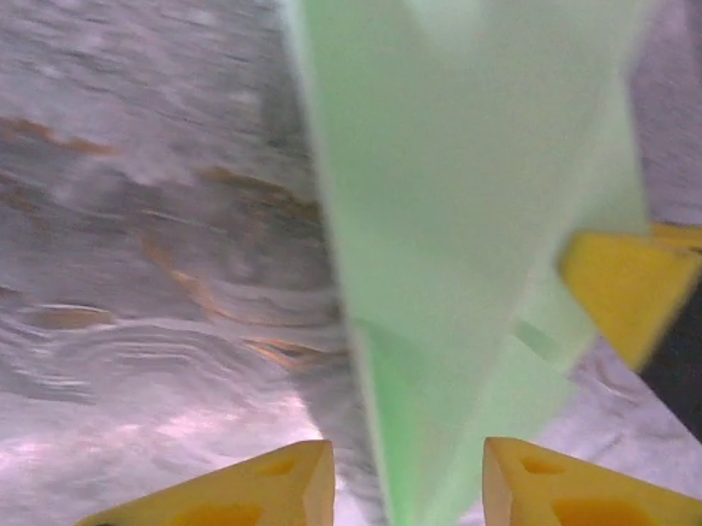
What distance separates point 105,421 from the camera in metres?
0.131

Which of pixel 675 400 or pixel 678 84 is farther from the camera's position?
pixel 678 84

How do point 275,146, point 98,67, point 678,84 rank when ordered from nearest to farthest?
point 98,67 < point 275,146 < point 678,84

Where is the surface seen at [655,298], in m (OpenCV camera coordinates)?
(0.078, 0.009, 0.135)

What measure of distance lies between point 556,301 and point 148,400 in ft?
0.384

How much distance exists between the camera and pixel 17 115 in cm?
10.8

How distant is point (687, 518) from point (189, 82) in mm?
116

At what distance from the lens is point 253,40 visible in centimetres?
12.5

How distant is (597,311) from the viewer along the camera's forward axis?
0.489 ft

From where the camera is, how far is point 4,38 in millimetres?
105

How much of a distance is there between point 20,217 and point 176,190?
0.030m

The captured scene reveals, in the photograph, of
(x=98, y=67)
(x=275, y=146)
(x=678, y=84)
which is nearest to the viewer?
(x=98, y=67)

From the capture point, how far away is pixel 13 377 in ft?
0.392

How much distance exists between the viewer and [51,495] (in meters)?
0.129

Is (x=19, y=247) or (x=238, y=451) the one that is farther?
(x=238, y=451)

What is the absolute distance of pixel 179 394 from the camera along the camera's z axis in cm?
13.8

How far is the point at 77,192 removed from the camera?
0.116 m

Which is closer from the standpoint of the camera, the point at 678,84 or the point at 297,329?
the point at 297,329

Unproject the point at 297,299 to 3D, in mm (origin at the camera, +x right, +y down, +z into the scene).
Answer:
(-14, 10, 146)

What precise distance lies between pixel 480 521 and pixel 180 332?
0.141m

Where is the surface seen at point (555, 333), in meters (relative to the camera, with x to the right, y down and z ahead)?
(0.065, 0.023, 0.172)

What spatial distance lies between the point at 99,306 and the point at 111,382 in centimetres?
1.8
